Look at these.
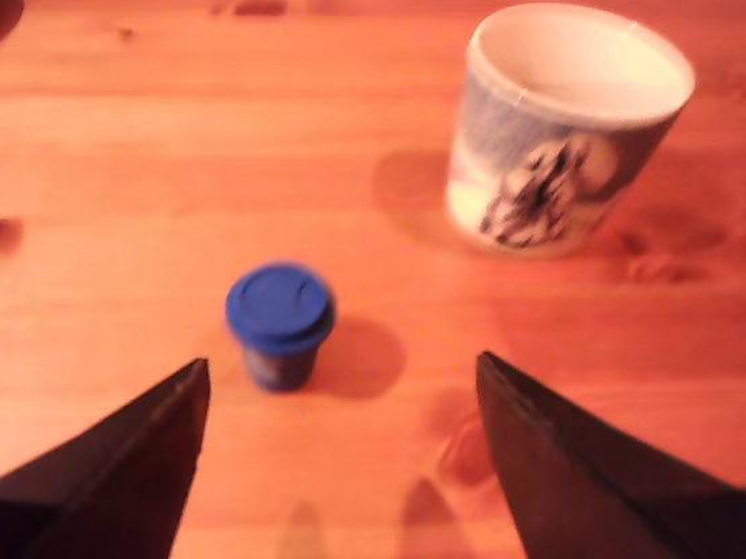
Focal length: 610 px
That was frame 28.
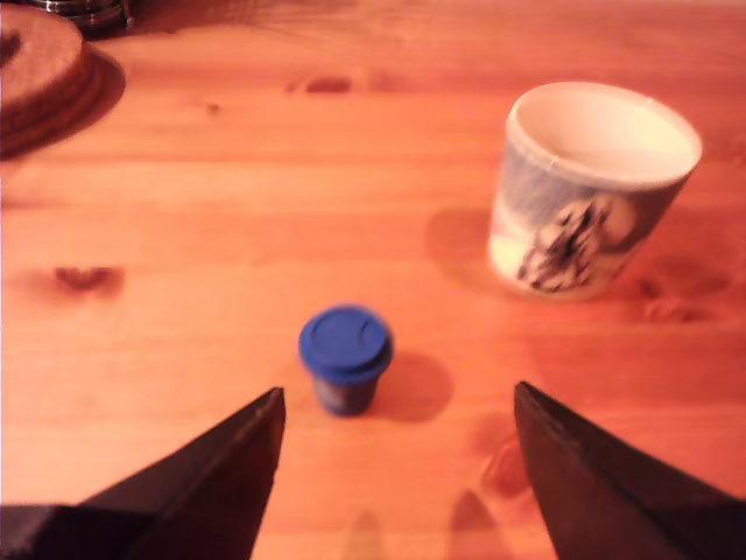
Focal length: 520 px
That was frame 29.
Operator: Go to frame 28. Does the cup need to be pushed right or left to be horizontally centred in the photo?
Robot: left
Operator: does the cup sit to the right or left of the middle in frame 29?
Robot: right
